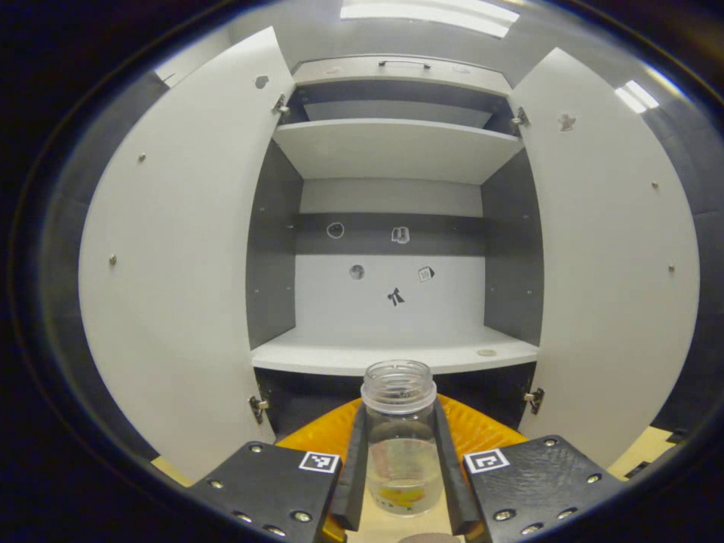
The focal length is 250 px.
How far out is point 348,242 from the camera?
635mm

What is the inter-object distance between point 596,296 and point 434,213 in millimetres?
487

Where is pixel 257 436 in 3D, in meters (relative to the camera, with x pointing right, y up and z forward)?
(-0.189, -0.300, 0.281)

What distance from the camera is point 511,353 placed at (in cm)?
32.7

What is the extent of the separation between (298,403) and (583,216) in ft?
2.366

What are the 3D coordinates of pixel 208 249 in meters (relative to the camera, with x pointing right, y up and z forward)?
(-0.186, 0.030, 0.247)

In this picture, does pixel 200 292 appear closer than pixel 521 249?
Yes

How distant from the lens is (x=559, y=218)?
0.891ft

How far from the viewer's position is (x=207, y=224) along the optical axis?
0.238m

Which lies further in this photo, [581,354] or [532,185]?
[532,185]

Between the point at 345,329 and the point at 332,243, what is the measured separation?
259 millimetres

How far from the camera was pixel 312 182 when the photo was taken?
0.650 metres

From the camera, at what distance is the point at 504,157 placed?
42.0 centimetres

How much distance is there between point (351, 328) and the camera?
62.6 centimetres

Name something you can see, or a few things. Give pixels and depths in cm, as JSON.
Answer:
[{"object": "white shelf", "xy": [395, 351], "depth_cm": 41.2}]

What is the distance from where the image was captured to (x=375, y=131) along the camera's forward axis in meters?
0.403

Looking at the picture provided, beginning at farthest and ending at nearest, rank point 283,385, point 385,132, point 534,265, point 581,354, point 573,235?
point 283,385, point 385,132, point 534,265, point 573,235, point 581,354

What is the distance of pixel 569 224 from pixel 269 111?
1.744ft
